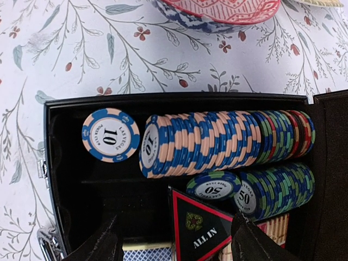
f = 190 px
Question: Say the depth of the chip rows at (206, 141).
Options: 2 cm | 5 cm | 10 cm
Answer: 10 cm

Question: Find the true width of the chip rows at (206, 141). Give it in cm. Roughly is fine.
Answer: 4 cm

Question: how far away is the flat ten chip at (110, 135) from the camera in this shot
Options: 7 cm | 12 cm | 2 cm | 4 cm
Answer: 12 cm

